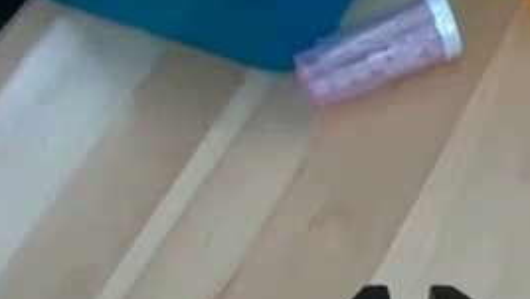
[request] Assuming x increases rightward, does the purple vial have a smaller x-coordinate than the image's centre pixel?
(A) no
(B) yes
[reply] (A) no
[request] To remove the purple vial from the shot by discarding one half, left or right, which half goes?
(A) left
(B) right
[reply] (B) right
